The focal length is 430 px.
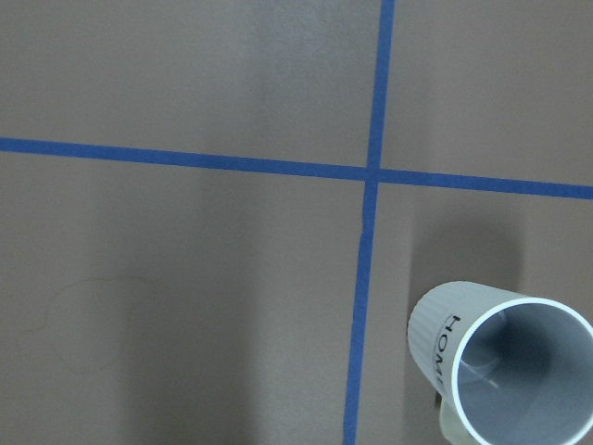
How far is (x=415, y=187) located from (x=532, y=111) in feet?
0.339

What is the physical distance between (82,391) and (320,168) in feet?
0.777

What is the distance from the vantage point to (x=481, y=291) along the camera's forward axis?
0.846ft

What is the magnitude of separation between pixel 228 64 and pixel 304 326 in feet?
0.656

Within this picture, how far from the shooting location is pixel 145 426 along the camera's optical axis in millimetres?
310

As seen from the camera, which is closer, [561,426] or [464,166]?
[561,426]

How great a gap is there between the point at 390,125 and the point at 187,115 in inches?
5.86

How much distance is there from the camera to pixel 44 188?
312 mm

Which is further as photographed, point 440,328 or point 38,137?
point 38,137

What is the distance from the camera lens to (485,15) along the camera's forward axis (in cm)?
31.6

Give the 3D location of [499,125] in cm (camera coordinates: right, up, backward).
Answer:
(14.9, 7.0, -31.5)

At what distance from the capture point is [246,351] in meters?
0.312

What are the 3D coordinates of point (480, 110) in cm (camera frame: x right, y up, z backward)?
(13.5, 8.1, -31.5)

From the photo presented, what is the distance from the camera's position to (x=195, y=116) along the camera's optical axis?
0.314m

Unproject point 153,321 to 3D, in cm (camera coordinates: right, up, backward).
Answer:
(-10.5, -7.3, -31.2)

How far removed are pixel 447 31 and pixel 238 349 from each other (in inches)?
10.99

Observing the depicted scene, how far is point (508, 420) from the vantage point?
0.839 feet

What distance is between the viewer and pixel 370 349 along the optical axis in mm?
313

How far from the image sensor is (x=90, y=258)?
0.312m

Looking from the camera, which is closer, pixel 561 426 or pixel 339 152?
pixel 561 426

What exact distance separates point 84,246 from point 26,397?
0.386 ft
